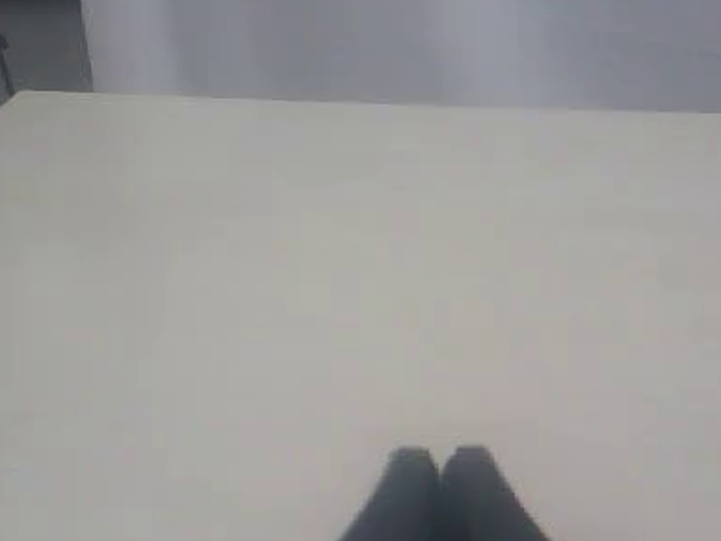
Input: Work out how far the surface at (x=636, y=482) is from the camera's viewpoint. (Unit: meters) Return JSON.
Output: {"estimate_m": 0.348}
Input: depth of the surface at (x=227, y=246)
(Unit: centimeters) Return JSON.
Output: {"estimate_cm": 51.9}
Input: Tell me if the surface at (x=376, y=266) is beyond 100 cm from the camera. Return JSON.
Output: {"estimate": false}
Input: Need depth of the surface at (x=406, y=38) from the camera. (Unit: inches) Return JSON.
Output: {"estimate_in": 37.2}
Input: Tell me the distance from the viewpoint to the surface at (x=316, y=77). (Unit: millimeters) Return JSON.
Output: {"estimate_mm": 991}
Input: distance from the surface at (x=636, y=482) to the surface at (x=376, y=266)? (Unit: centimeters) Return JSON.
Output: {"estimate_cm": 19.4}
